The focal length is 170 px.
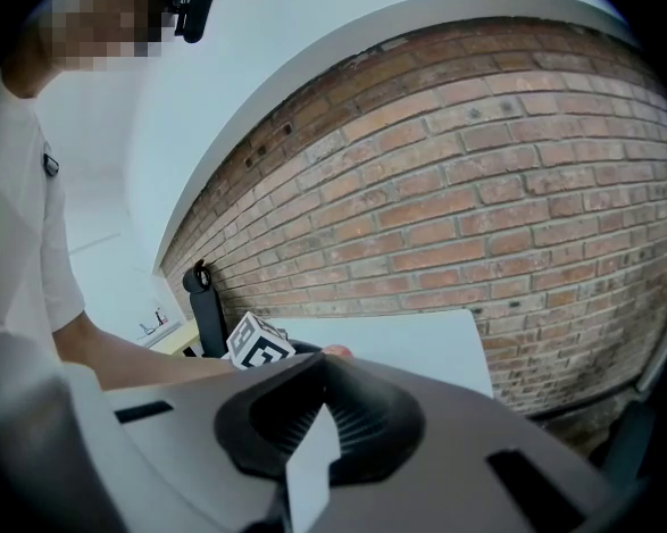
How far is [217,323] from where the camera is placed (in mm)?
738

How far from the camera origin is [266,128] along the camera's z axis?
43.7 centimetres

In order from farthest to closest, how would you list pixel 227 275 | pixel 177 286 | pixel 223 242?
pixel 177 286 > pixel 227 275 > pixel 223 242

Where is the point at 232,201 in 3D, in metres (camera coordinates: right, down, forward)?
(-0.405, -0.262, 0.613)

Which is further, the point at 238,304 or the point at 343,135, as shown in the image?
the point at 238,304

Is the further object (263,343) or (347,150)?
(347,150)

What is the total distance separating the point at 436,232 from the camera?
1.178 ft

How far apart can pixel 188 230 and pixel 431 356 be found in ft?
4.30

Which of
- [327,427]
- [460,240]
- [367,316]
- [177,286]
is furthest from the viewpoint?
[177,286]

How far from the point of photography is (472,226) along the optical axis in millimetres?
318

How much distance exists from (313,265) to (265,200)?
10.81 inches

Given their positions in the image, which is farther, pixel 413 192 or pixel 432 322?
pixel 432 322

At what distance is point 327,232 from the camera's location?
484 millimetres

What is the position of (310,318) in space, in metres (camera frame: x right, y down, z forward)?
(-0.088, 0.202, 0.643)

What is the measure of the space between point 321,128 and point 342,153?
0.10 m

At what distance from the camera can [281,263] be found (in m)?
0.61

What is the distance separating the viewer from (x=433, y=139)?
290 mm

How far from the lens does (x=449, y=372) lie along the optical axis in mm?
246

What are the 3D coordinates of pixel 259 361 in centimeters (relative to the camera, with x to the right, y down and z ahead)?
(-10.4, 13.4, 21.2)

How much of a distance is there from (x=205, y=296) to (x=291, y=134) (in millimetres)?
840

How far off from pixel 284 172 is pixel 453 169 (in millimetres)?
446

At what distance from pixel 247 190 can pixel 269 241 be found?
0.21 metres

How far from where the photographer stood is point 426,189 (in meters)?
0.34
